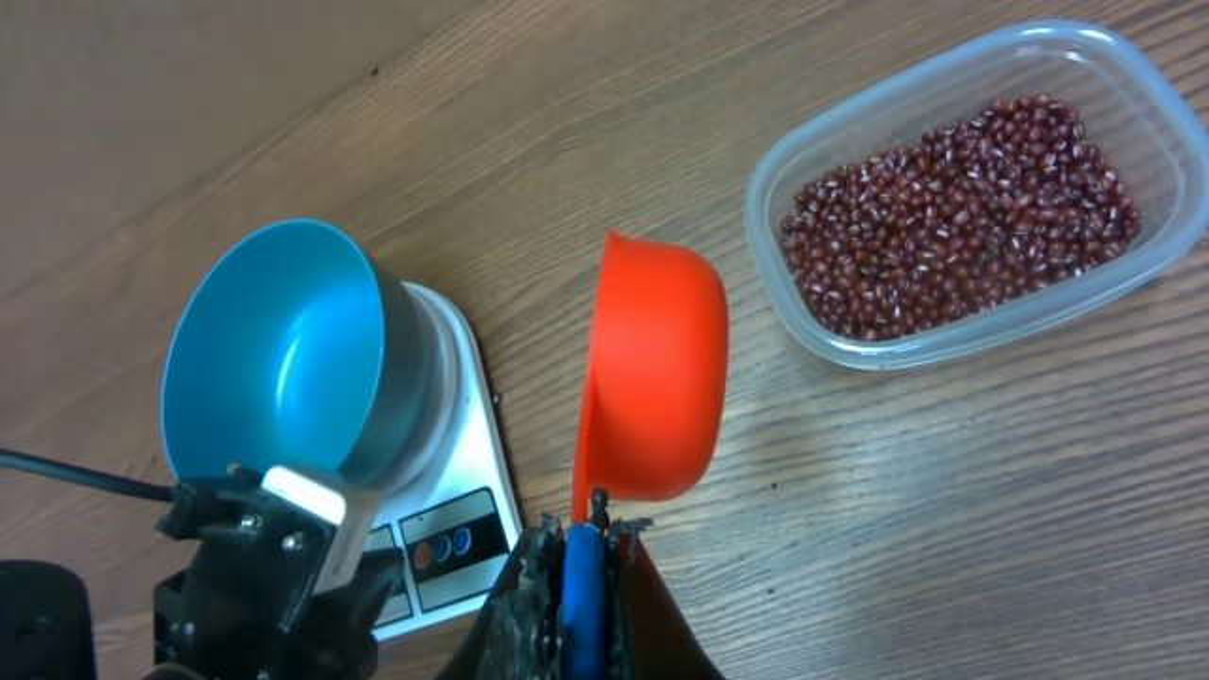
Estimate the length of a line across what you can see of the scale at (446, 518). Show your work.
True span ≈ 17.3 cm
Edge pixels: (431, 623), (472, 333)
Span in pixels = √((472 − 431)² + (623 − 333)²) = 293 px
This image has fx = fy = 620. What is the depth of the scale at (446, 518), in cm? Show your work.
Distance = focal length × true span / span in pixels = 620 × 17.3 / 293 = 36.6 cm
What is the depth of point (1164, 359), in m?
0.27
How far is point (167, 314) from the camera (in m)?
0.55
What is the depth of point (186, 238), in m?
0.57
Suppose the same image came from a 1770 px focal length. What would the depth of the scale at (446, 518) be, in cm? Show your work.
Distance = focal length × true span / span in pixels = 1770 × 17.3 / 293 = 104.5 cm
